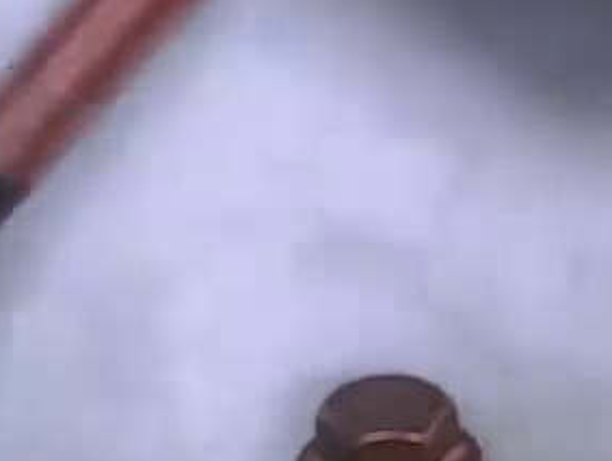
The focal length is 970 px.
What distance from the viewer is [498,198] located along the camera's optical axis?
0.101 m

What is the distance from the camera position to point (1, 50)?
0.104m

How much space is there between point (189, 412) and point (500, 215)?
0.139ft

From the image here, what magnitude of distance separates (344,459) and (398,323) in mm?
17

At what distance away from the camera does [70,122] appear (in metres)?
0.098

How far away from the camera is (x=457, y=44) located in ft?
0.321

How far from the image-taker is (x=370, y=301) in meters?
0.107

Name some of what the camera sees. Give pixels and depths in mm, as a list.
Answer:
- copper bolt (390,453): 98 mm

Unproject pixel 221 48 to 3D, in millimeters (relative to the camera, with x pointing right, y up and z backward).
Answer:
(-8, 18, -101)

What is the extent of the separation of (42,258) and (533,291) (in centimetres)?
5.3

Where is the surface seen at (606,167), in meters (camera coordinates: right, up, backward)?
(0.031, 0.007, -0.099)

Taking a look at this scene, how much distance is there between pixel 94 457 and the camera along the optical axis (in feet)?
0.383

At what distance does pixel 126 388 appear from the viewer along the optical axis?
114mm

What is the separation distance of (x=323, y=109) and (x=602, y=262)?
0.110 feet

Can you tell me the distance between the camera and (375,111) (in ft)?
0.331
